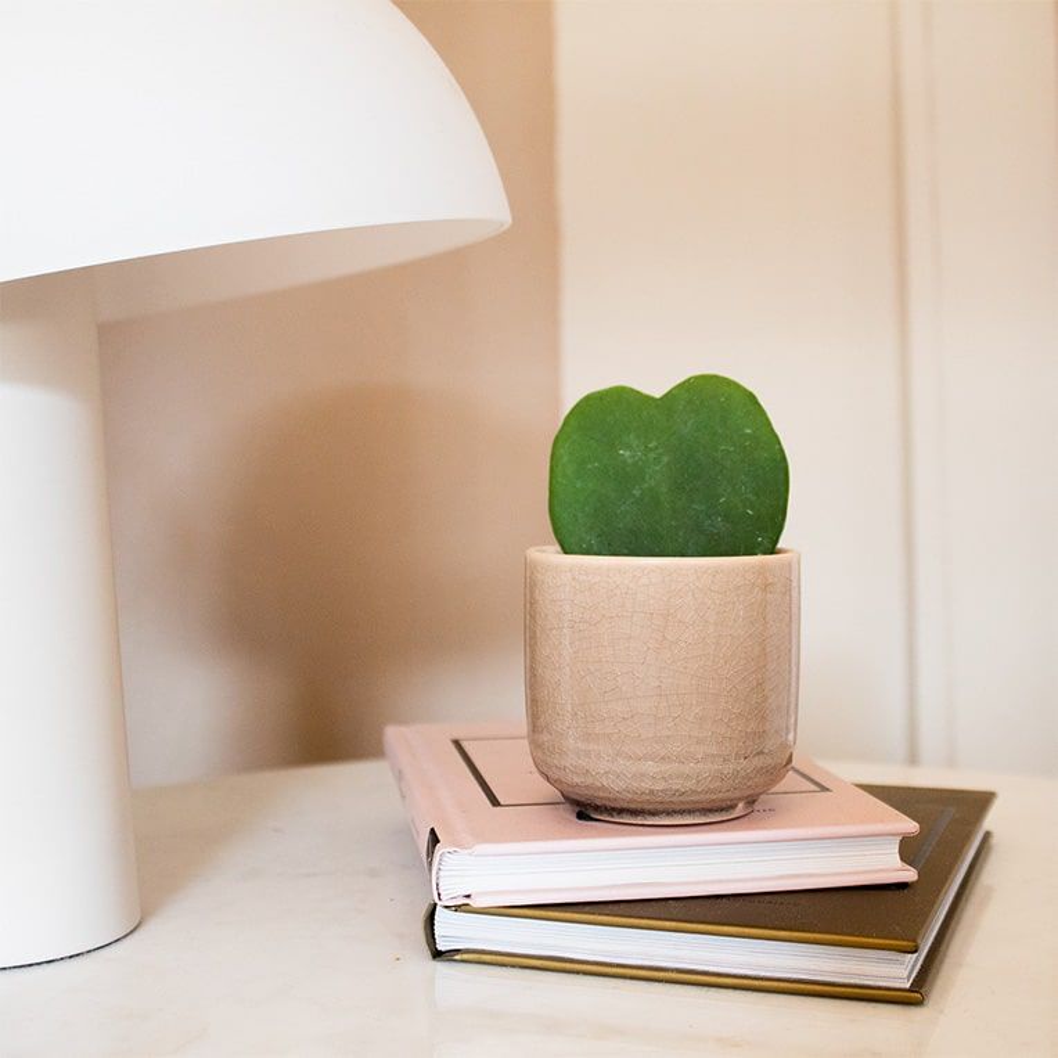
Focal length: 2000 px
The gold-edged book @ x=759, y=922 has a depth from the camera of 21.7 inches.
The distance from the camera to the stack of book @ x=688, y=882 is 22.6 inches.
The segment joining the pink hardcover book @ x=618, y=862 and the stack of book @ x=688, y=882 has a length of 0.8 inches.
